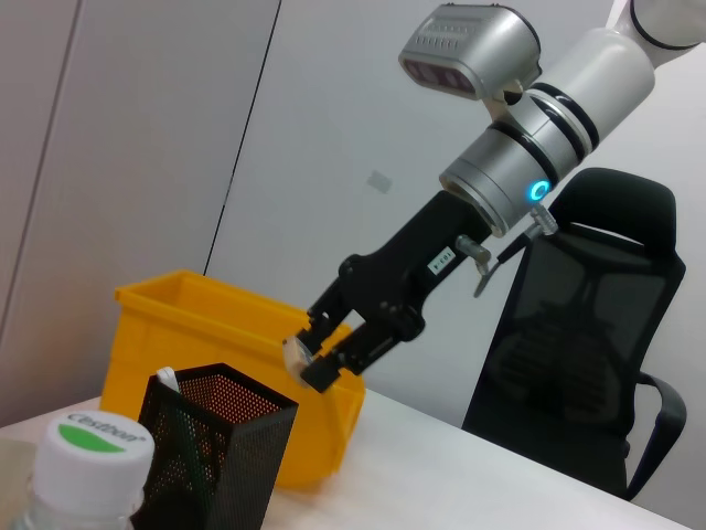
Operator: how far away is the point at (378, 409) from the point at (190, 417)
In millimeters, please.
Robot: 443 mm.
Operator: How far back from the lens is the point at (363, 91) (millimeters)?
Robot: 863 mm.
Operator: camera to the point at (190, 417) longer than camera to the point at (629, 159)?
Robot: No.
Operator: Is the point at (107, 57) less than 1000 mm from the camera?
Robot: Yes.
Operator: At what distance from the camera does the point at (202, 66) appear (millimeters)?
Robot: 721 mm.
